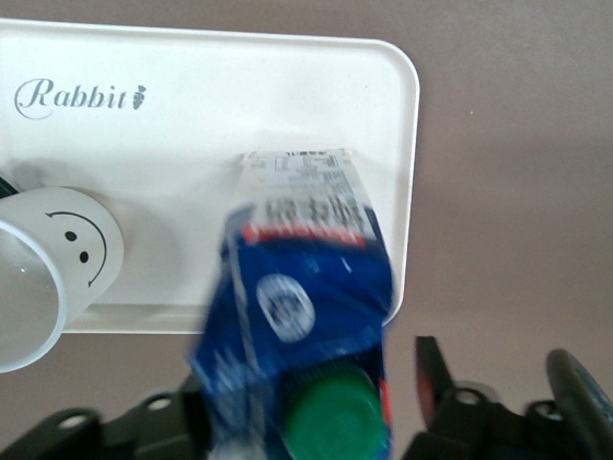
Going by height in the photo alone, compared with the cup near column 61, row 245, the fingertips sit lower.
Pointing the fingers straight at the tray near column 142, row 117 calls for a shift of 13.3 cm left and 10.0 cm up.
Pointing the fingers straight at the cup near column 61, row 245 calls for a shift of 15.7 cm left and 2.3 cm up.
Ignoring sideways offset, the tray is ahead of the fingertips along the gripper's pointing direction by 14.2 cm.
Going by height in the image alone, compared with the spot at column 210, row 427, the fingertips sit higher.
